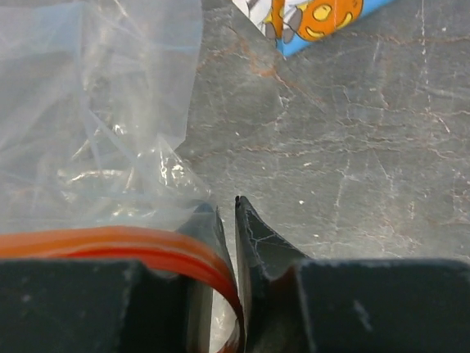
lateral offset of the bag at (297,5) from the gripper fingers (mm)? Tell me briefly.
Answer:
Probably 37 mm right.
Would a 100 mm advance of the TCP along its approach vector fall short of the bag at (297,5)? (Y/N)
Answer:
N.
